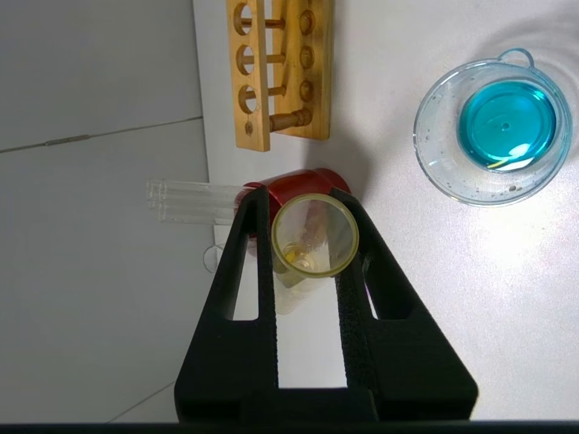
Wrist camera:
1. Estimate depth: the red cup at pixel (301, 181). [centimeters]
34.9 centimeters
2. the depth at point (578, 319) in centimeters?
27.2 centimeters
3. how far away is point (11, 241) from the camera in this shot
[centimeters]
39.7 centimeters
